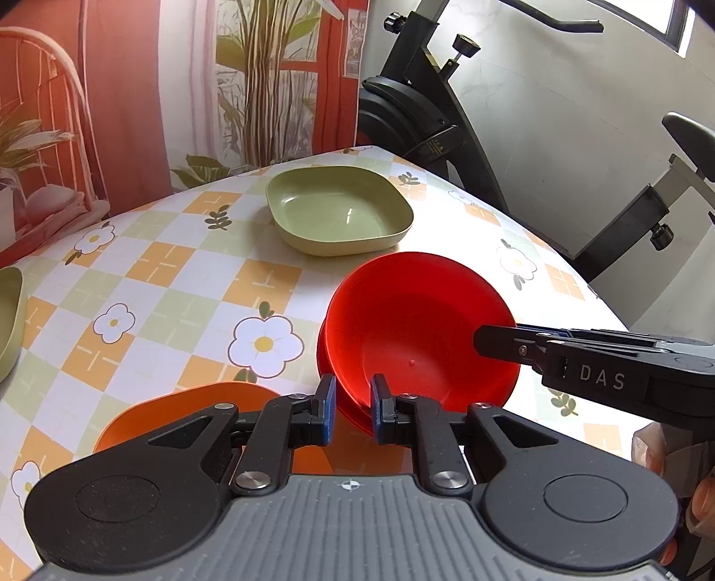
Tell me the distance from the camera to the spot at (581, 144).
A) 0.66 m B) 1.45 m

A

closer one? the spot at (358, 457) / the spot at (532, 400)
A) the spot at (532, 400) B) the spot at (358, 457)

B

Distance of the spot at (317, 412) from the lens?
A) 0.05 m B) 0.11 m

B

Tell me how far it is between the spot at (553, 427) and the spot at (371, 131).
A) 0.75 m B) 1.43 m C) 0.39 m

A

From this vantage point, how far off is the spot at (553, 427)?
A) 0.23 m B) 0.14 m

A

